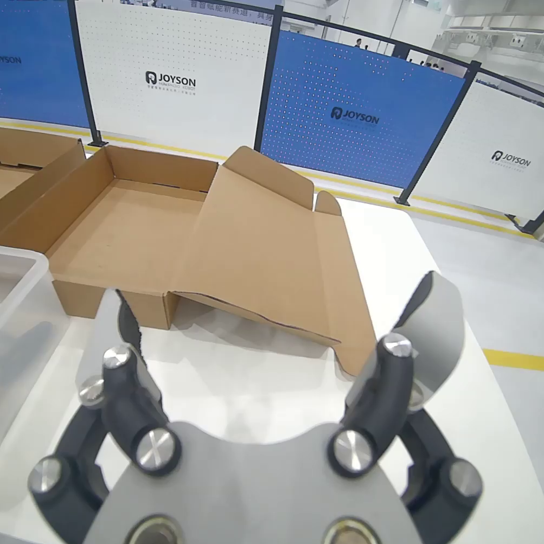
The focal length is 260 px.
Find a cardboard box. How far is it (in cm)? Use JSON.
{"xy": [133, 221], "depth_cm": 42.8}
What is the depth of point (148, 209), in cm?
45.6
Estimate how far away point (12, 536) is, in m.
0.168
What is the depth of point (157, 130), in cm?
225.7
